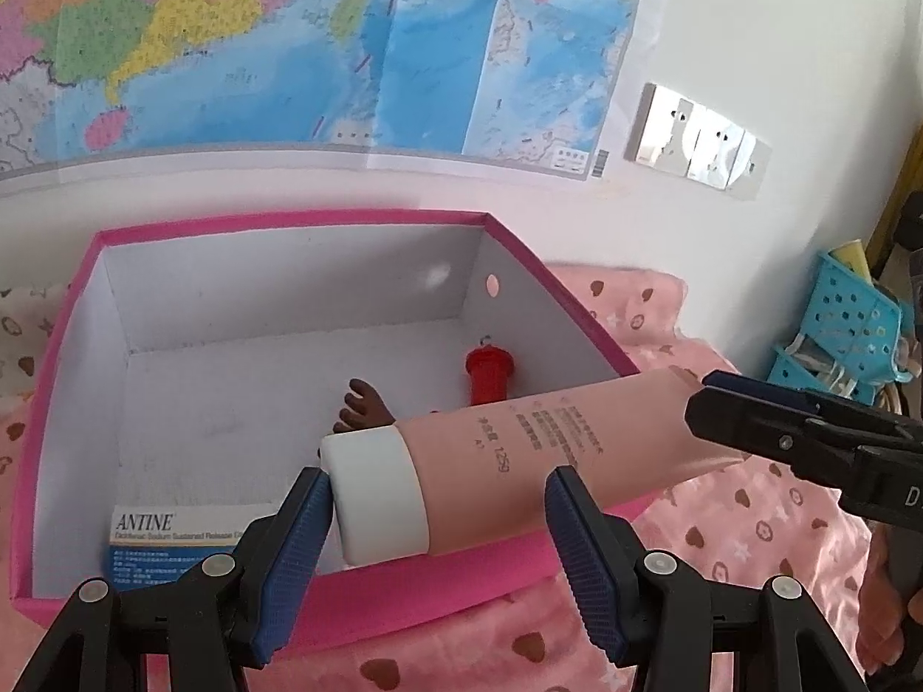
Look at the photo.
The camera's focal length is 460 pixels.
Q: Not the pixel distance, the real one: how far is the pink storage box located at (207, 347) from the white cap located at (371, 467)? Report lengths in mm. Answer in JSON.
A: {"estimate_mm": 261}
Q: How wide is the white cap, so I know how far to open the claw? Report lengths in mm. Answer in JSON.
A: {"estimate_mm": 23}
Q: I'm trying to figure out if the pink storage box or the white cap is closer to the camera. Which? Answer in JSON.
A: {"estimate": "white cap"}
